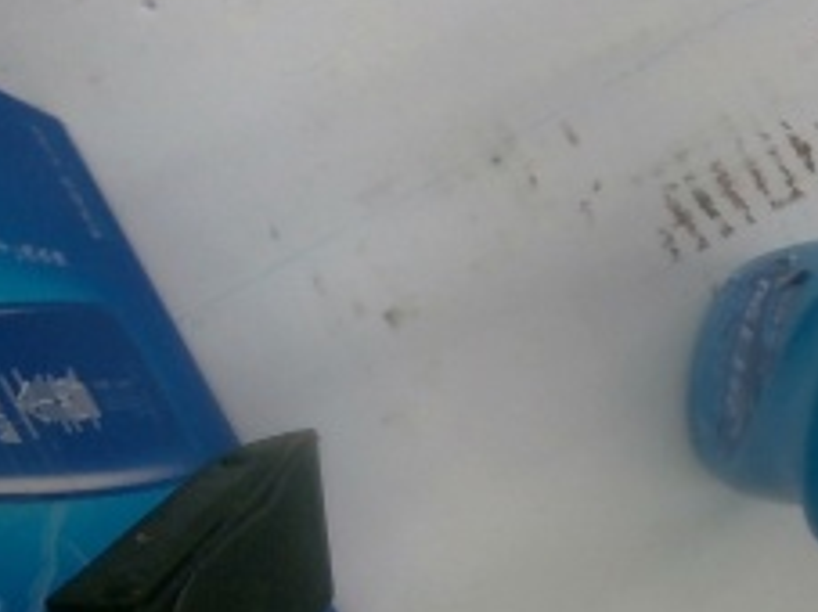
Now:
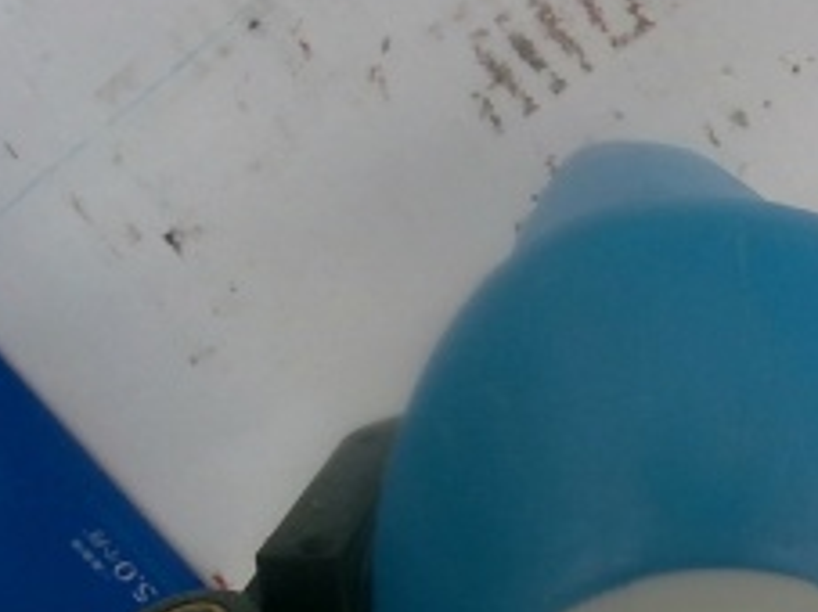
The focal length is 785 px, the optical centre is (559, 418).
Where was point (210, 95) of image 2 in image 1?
[449, 207]
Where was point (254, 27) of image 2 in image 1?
[495, 161]
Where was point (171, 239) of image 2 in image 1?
[389, 317]
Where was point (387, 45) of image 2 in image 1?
[598, 186]
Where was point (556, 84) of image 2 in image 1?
[725, 230]
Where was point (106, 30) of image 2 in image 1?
[377, 151]
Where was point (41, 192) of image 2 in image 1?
[290, 267]
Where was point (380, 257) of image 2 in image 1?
[564, 349]
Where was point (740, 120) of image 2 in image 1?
out of view
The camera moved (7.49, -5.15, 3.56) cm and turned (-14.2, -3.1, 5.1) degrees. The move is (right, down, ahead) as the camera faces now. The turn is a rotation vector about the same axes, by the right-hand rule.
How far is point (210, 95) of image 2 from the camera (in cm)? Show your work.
In image 1: (449, 207)
Lens distortion: small
Without the rotation = (449, 207) rotated by (14.2, 3.1, -5.1) degrees = (454, -8)
Disparity in x = 454 - 210 = 244 px
Pixels from centre = 454 - 559 = -105 px
Depth = (focal length · move right - pixels from centre · move ahead) / disparity = (785 · 7.49 - (-105) · 3.56) / 244 = (5879.65 - (-373.8)) / 244 = 6253.45 / 244 = 25.6 cm
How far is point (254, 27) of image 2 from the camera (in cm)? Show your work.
In image 1: (495, 161)
Lens distortion: small
Without the rotation = (495, 161) rotated by (14.2, 3.1, -5.1) degrees = (498, -71)
Disparity in x = 498 - 254 = 244 px
Pixels from centre = 498 - 559 = -61 px
Depth = (focal length · move right - pixels from centre · move ahead) / disparity = (785 · 7.49 - (-61) · 3.56) / 244 = (5879.65 - (-217.16)) / 244 = 6096.81 / 244 = 25.0 cm
